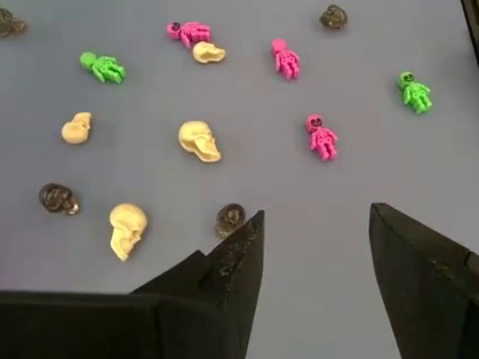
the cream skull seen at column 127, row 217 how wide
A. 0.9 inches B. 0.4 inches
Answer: A
